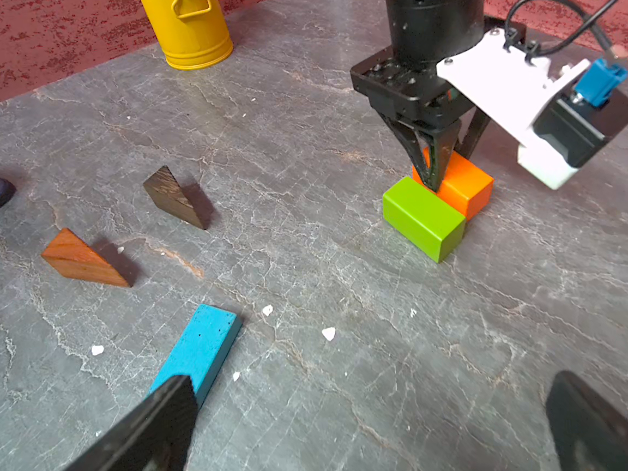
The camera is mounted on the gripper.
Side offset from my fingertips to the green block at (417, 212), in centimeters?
4 to the right
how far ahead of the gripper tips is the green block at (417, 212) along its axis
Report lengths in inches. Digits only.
7
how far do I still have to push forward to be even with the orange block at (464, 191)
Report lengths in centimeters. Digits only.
19
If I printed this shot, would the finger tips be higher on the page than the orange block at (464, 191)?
no
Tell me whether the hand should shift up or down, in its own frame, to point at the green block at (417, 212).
down
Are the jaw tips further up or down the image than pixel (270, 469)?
up
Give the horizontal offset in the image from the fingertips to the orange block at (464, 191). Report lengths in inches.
3 to the right
